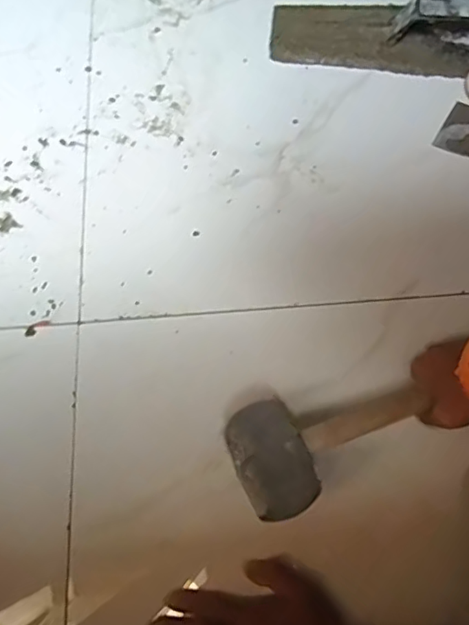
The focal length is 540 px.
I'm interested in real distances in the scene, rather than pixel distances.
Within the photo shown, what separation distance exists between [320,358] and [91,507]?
0.879 ft

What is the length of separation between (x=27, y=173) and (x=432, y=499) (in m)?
0.578

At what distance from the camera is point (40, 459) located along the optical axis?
0.554 m

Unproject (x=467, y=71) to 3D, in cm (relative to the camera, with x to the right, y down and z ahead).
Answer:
(29.4, -30.5, 65.9)

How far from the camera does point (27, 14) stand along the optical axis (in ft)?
2.458

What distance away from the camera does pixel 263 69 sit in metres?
0.685

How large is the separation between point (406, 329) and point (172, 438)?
27.1cm

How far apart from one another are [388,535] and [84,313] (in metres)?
0.384

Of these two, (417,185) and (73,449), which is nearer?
(73,449)

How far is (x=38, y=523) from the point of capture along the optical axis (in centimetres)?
53.4

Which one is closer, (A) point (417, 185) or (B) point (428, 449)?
(B) point (428, 449)

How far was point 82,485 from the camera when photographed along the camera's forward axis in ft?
1.787

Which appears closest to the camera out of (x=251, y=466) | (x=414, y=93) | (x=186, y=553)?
(x=251, y=466)

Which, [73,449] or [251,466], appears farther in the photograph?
[73,449]

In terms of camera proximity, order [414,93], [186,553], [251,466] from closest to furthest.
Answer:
[251,466] → [186,553] → [414,93]

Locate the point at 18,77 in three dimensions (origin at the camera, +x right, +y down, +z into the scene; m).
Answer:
(-0.277, -0.304, 0.716)

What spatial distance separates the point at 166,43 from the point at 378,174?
13.09 inches

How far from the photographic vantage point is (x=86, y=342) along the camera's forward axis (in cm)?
58.6

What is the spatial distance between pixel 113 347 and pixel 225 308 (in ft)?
0.409

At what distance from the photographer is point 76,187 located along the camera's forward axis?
64.9cm

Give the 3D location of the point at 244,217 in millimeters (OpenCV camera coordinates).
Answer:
(13, -109, 620)

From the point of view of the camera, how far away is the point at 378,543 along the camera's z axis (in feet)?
1.685

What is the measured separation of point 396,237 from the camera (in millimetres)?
600
